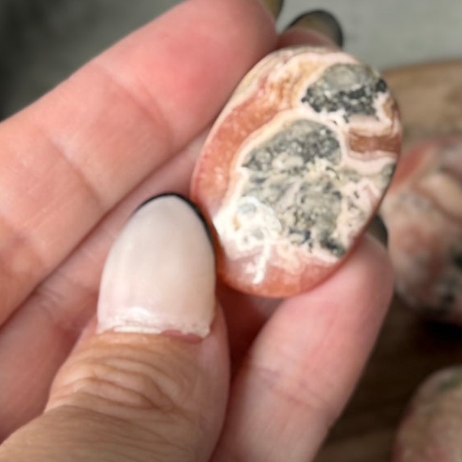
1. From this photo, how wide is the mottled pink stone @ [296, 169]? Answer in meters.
roughly 0.025 m
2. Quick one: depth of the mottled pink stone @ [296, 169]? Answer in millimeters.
roughly 266 mm
